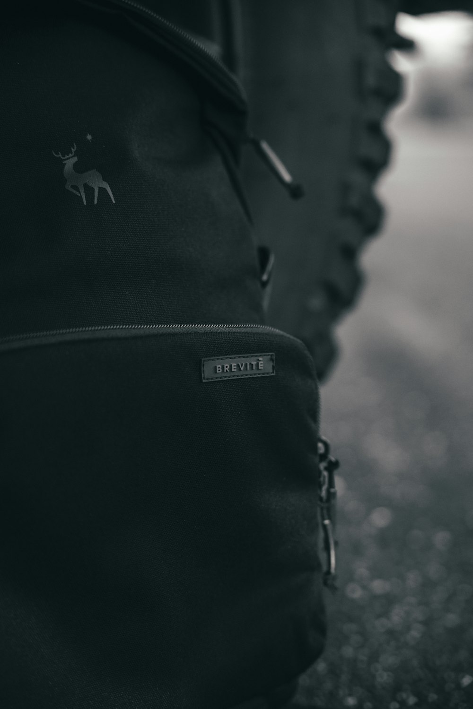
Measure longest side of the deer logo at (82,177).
It's about 4.2cm long.
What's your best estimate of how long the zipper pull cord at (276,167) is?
About 5.0cm.
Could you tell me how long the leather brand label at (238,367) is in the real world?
3.8cm.
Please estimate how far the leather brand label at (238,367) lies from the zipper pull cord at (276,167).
About 17.1cm.
